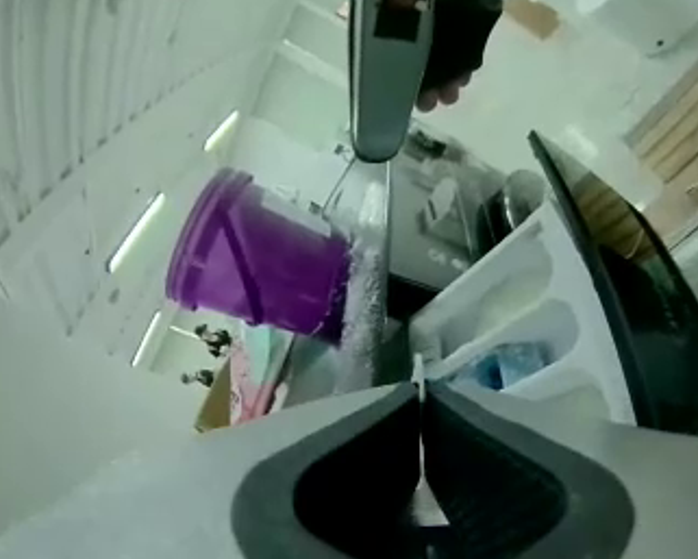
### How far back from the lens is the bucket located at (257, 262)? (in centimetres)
32.1 centimetres

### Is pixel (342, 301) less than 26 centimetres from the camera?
no

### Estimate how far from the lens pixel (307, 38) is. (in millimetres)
4590 millimetres

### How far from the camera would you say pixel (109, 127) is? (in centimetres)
244.8 centimetres

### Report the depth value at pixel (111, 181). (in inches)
116.3 inches

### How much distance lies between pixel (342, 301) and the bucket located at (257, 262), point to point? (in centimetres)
9.1 centimetres

